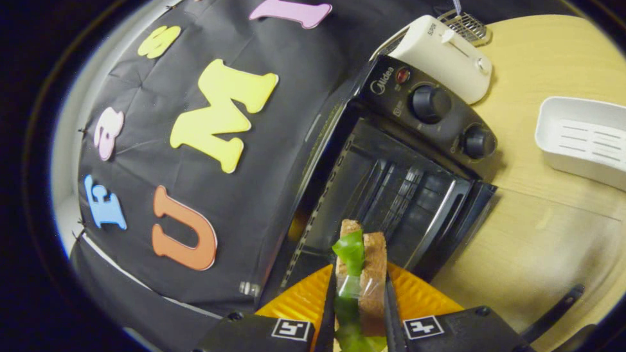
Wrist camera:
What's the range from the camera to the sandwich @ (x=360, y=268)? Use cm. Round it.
11 centimetres
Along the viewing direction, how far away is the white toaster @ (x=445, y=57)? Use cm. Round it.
21 centimetres
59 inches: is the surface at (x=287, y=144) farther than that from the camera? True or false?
False
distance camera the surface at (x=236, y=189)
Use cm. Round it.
64 centimetres
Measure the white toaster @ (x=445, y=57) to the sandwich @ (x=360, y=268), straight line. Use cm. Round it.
32 centimetres
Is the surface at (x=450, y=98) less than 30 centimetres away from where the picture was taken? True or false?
True
